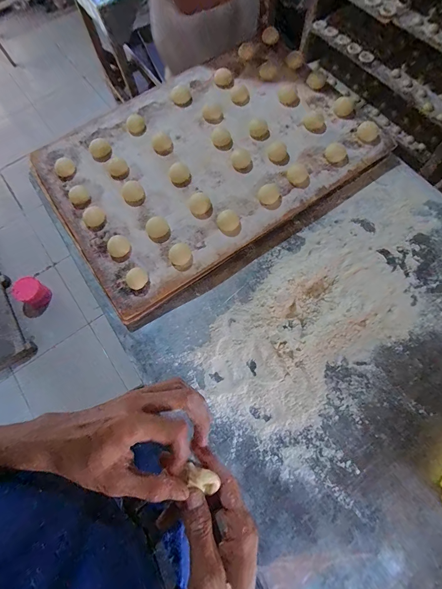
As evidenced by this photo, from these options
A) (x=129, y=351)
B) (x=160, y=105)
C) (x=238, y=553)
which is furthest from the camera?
(x=160, y=105)

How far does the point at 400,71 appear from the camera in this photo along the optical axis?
1.344 meters

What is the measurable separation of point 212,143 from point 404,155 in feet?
4.418

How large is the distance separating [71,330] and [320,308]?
4.237 feet

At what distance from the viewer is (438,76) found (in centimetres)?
128.1

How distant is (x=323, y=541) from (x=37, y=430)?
37.6 centimetres

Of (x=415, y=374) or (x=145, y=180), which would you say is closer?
(x=415, y=374)

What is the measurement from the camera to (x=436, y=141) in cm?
138.4

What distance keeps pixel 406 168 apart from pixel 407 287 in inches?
9.90

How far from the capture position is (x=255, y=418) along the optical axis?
0.446 meters

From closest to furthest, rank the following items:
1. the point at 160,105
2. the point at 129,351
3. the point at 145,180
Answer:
the point at 129,351
the point at 145,180
the point at 160,105

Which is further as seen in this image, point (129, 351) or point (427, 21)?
point (427, 21)

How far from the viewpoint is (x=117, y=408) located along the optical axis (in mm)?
253

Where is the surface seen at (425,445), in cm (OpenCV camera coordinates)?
(28.7, 21.3, 42.0)

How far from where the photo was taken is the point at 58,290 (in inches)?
59.47

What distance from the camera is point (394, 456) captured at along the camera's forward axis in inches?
16.52

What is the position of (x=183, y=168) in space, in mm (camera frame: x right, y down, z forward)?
(-71, -238, 565)

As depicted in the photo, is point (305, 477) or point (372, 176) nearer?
point (305, 477)

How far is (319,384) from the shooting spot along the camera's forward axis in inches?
17.88

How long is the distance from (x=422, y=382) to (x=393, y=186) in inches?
14.09

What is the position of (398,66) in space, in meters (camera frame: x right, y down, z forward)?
(0.799, -1.028, 1.345)

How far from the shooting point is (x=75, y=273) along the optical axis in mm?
1533

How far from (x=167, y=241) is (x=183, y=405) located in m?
0.329
